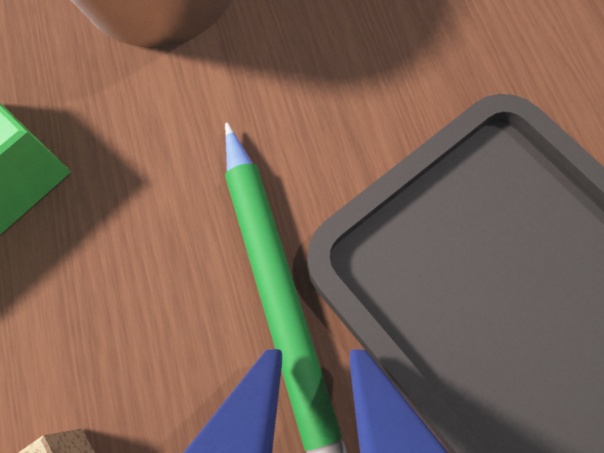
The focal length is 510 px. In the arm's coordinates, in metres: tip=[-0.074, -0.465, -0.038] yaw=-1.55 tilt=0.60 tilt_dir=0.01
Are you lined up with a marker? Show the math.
Marker: pixel (281, 304)
Going straight down, the gripper lands at: (315, 359)
Offset right in the picture ≈ -0.011 m
Offset up in the picture ≈ 0.016 m
Picture right, in the arm's axes = (cos(yaw), sin(yaw)) = (cos(-1.55), sin(-1.55)) = (0.021, -1.000)
Picture up, in the arm's axes = (-sin(yaw), cos(yaw)) = (1.000, 0.021)
Move = offset right * picture right + offset up * picture up = -0.011 * (0.021, -1.000) + 0.016 * (1.000, 0.021) = (0.016, 0.011) m
Goal = tip + move = (-0.074, -0.465) + (0.016, 0.011) = (-0.058, -0.454) m
Distance to move = sqrt(0.016^2 + 0.011^2) = 0.019 m
Lined up (within 0.02 m)? 0.019 < 0.02, so yes
